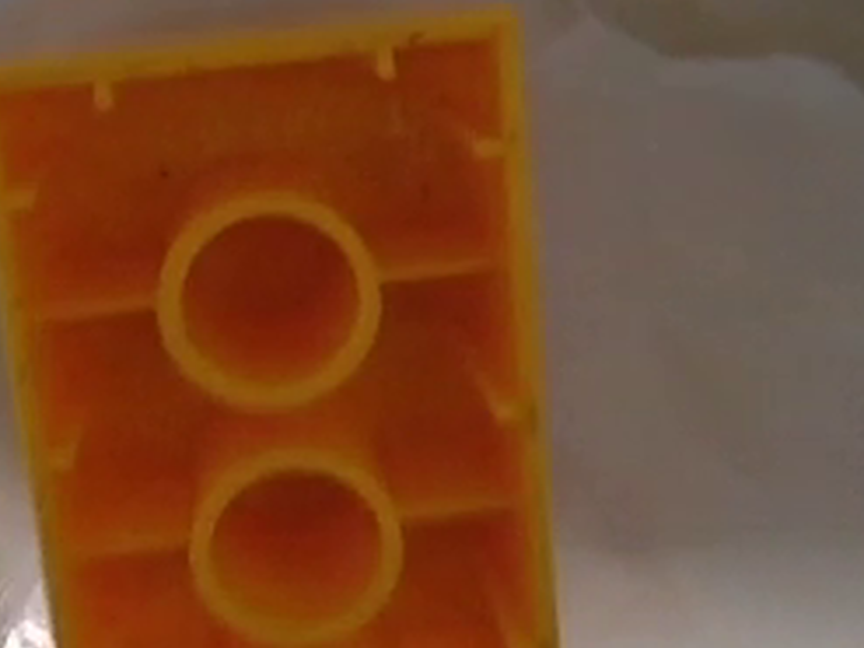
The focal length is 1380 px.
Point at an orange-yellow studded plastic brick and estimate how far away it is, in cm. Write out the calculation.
Location: (260, 239)
Opposite edges: (45, 536), (542, 483)
Apparent span = sqrt((542 - 45)**2 + (536 - 483)**2) = 500 px
Physical span ~ 3.1 cm
Depth = focal length * physical span / apparent span = 1380 * 3.1 / 500 = 8.6 cm
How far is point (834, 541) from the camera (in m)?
0.110
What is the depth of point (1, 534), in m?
0.108
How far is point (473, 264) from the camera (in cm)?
8.6
